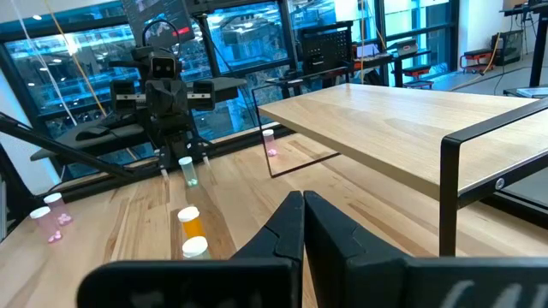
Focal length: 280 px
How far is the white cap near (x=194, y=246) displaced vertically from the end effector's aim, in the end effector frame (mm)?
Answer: 142 millimeters down in the wrist view.
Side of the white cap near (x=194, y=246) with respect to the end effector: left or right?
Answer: Confirmed: left.
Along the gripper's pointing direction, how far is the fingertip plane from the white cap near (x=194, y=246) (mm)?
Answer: The white cap near (x=194, y=246) is 149 millimeters ahead.
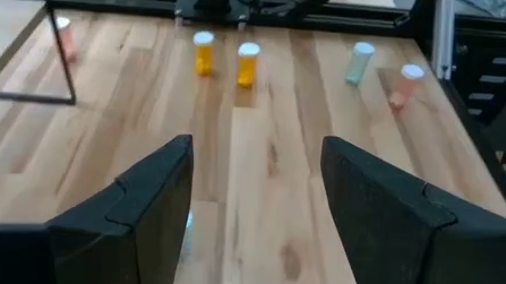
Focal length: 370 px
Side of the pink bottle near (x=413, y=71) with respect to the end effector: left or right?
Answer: Confirmed: right.
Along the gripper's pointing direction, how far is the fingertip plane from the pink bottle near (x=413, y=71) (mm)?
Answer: The pink bottle near (x=413, y=71) is 369 millimeters ahead.
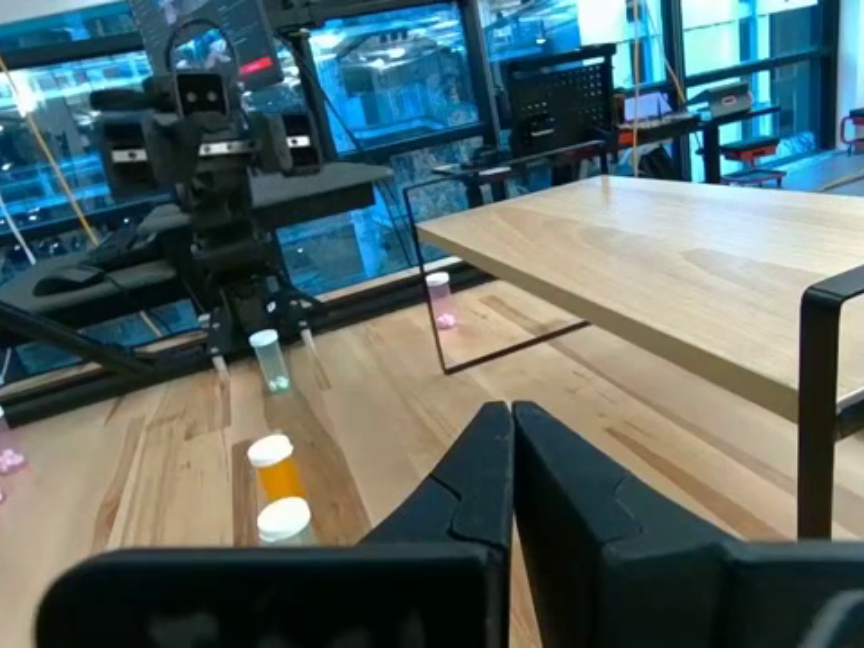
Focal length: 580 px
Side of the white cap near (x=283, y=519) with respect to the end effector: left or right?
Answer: Confirmed: left.
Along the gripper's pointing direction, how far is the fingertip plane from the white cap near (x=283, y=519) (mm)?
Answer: The white cap near (x=283, y=519) is 149 millimeters ahead.
